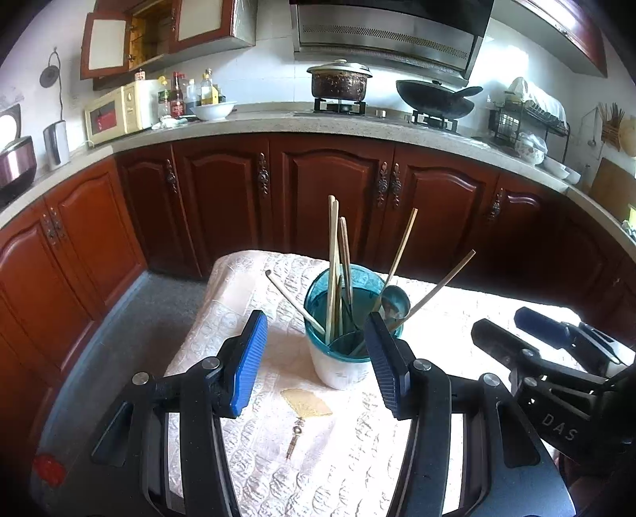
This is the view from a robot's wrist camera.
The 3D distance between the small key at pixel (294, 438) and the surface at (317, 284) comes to 20.3 centimetres.
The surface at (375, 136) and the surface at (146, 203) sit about 98.8 centimetres from each other.
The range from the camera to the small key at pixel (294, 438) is 24.9 centimetres.
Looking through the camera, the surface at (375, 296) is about 31.1 centimetres away.
